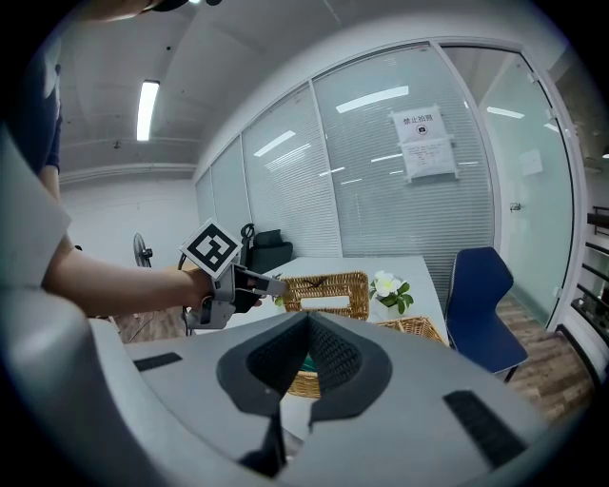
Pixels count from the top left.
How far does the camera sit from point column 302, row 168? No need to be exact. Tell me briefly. Roughly 1.16 meters from the viewpoint.
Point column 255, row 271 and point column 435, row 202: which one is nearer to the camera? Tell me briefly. Point column 435, row 202, it seems.
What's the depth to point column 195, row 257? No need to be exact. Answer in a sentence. The camera is 0.16 meters from point column 195, row 257.
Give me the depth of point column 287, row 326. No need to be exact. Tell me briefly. 0.08 meters, roughly.
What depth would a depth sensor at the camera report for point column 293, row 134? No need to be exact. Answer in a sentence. Point column 293, row 134 sits about 1.14 meters away.
